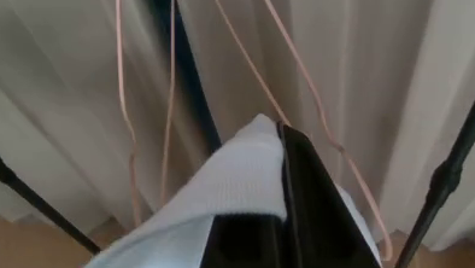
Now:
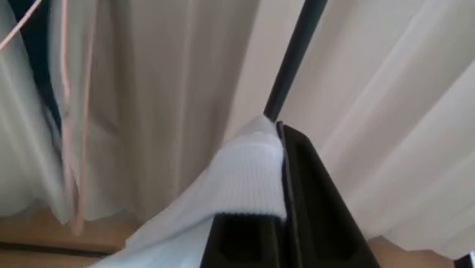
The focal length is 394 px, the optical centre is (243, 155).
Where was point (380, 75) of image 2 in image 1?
out of view
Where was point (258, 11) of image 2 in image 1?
[428, 13]
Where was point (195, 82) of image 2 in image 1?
[355, 99]
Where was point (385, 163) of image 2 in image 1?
out of view
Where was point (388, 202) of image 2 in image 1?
out of view
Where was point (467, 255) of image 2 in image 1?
out of view
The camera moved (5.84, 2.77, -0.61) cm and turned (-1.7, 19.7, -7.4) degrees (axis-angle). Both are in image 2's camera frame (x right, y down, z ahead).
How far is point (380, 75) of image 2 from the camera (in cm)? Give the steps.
Same point in image 1: out of view, so can't triangulate
Depth by eye ≈ 68.8 cm
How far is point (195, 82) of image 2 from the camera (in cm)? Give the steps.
Same point in image 1: (355, 99)
Lens distortion: small
Corrected for the turn = (355, 99) rotated by (1.7, -19.7, 7.4) degrees = (224, 95)
Parallax in x = 224 - 195 = 29 px
Pixels from centre = 224 - 243 = -19 px
Depth = (focal length × move right - pixels from centre × move ahead) / parallax = (394 × 5.84 - (-19) × (-0.61)) / 29 = (2300.96 - 11.59) / 29 = 2289.37 / 29 = 78.9 cm
